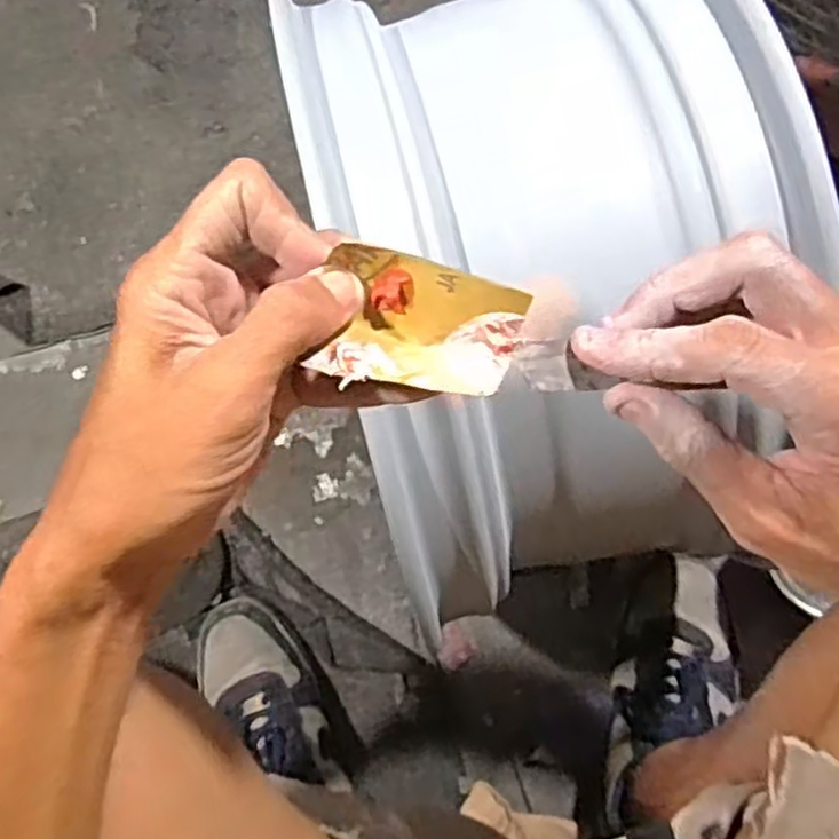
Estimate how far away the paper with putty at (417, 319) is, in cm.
26.3
